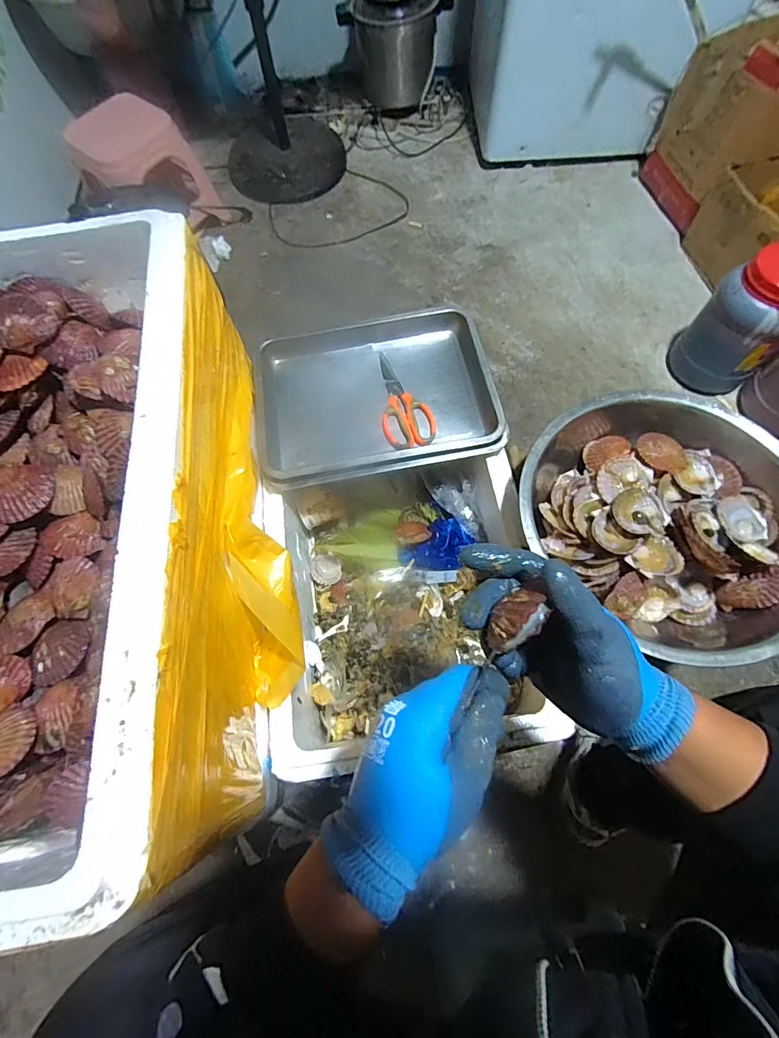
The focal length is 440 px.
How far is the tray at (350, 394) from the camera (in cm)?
74.4
